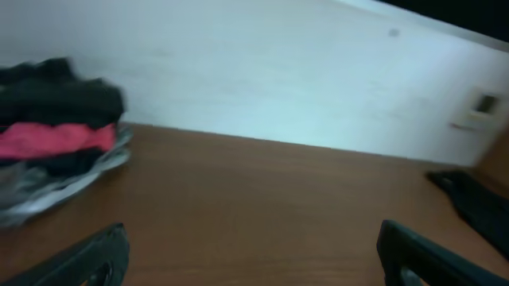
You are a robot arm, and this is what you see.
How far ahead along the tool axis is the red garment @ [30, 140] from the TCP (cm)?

Around 22.6 cm to go.

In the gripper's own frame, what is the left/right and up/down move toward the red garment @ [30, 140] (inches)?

Move 11.4 in left and 2.7 in down.

